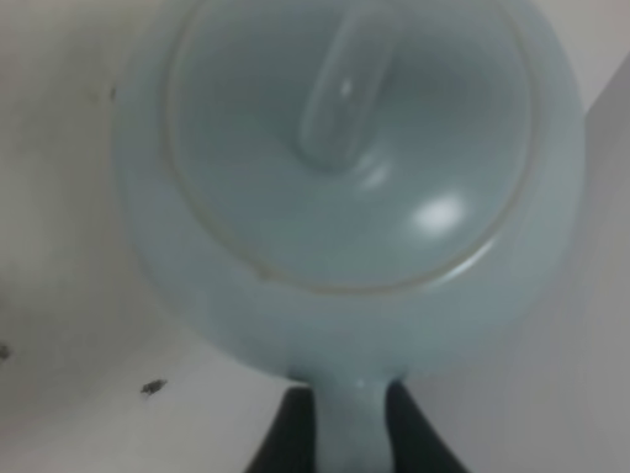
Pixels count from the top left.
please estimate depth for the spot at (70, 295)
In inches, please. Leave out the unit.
8.5
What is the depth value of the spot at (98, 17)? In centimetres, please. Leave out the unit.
17.6
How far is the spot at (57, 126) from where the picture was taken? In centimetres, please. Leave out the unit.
18.3
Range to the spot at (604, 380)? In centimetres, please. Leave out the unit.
42.4
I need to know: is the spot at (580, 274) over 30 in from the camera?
No.
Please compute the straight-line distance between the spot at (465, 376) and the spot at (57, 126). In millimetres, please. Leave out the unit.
334
